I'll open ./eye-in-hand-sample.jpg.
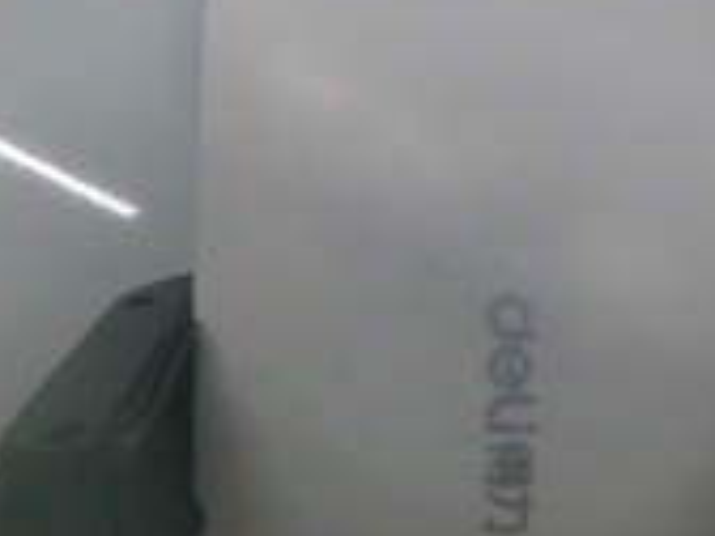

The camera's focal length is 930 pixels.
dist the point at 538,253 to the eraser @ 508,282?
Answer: 4 mm
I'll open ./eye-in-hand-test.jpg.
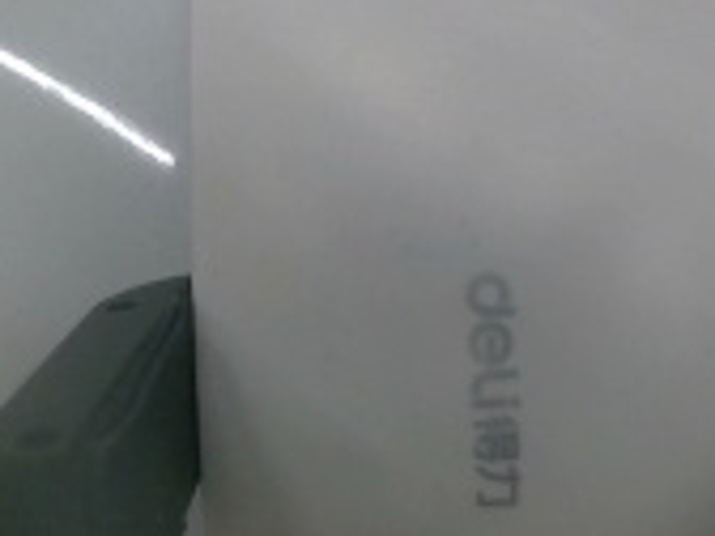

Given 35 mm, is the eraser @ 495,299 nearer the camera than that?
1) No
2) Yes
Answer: 1
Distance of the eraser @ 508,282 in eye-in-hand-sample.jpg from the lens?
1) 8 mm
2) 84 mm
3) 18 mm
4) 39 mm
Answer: 2
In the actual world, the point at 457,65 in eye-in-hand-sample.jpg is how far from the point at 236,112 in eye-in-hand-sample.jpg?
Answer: 21 mm
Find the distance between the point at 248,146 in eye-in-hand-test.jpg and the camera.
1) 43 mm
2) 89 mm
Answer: 2
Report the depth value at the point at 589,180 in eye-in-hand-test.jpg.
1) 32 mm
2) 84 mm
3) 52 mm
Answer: 2
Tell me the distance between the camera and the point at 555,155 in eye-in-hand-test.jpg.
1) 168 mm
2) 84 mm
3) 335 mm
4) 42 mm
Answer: 2
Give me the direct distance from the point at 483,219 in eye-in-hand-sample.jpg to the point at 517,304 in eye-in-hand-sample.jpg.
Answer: 8 mm
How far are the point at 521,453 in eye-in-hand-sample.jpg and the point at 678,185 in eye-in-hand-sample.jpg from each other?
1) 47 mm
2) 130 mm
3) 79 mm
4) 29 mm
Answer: 4
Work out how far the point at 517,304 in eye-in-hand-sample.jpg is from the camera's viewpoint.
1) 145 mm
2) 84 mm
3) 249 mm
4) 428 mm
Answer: 2
